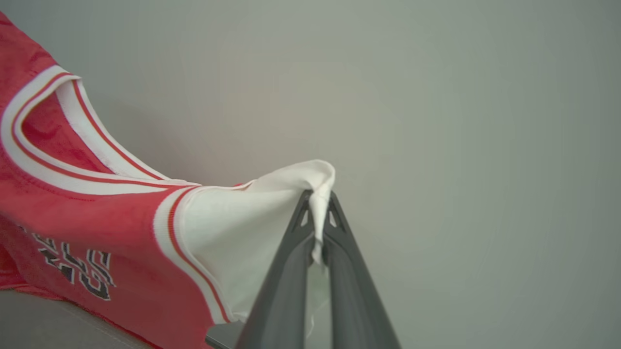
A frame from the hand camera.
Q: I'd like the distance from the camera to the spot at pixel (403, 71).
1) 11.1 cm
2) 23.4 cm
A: 2
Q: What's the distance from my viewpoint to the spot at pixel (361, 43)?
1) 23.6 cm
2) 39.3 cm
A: 1
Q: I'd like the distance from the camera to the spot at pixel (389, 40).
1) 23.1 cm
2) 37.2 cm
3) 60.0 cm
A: 1
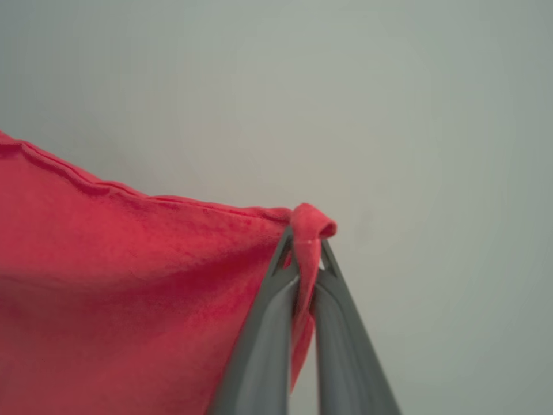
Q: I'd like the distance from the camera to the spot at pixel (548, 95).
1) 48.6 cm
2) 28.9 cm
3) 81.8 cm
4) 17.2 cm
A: 2
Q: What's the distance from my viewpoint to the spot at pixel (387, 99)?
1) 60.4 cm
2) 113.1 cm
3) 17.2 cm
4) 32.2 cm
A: 4
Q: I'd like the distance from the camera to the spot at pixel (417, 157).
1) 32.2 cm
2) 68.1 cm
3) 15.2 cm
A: 1
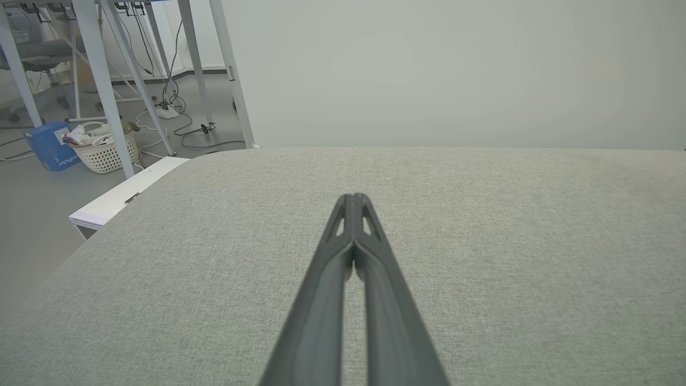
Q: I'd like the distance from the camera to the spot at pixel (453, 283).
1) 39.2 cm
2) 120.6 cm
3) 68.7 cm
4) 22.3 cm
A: 4
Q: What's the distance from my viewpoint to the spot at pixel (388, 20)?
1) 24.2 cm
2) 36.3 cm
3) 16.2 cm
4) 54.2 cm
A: 4
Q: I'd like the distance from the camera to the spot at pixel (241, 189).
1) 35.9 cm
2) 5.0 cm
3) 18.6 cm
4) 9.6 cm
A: 1
